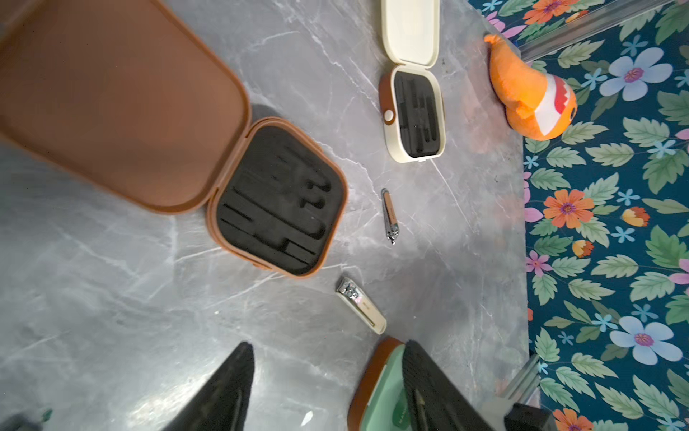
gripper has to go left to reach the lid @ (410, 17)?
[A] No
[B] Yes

A

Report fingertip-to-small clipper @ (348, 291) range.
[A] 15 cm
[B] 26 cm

A

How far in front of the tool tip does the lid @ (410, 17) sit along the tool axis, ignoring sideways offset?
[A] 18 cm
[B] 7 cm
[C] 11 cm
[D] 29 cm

D

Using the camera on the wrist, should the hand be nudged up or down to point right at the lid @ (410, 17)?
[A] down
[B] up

B

